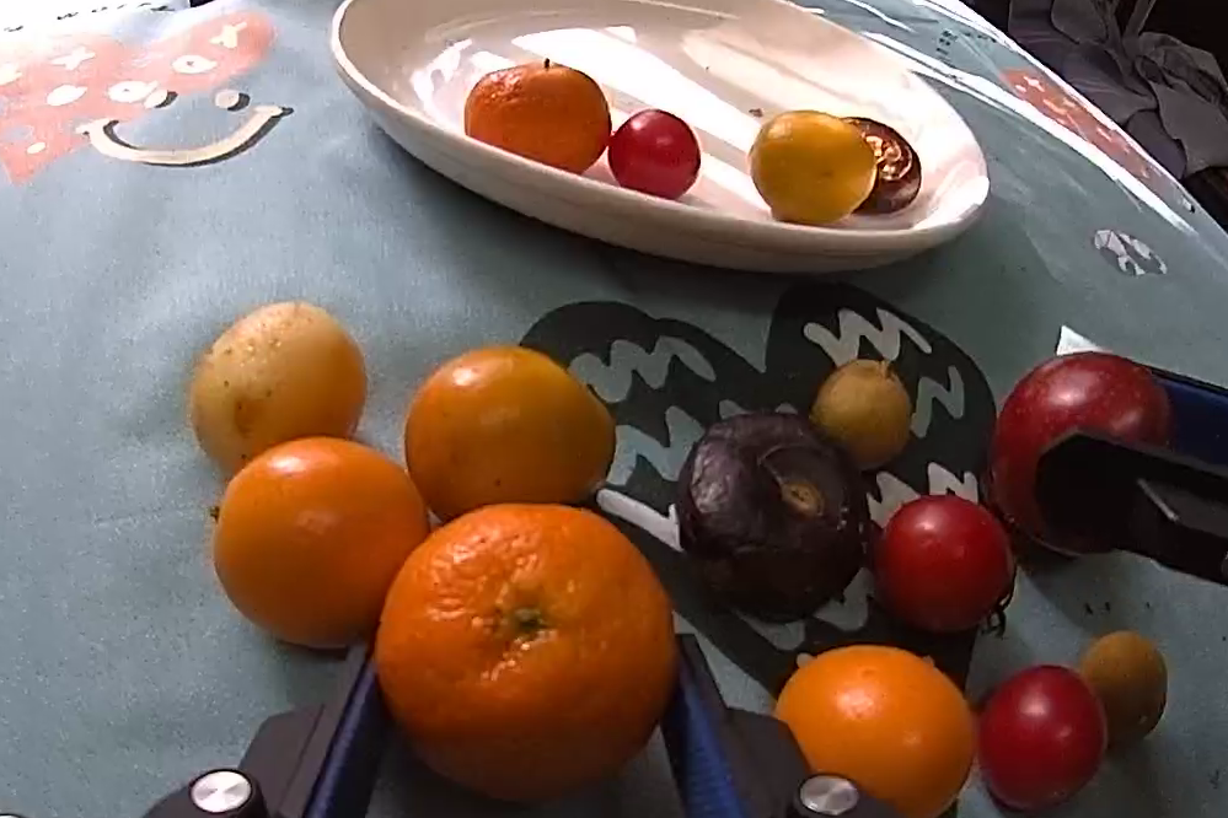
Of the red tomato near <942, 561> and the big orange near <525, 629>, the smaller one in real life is the red tomato.
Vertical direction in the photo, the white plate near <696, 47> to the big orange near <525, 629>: down.
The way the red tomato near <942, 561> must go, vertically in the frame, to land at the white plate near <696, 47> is up.
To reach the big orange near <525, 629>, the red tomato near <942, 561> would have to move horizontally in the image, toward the left.
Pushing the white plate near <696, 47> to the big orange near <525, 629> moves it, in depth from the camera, closer
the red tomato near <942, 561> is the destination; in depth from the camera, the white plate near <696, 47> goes closer
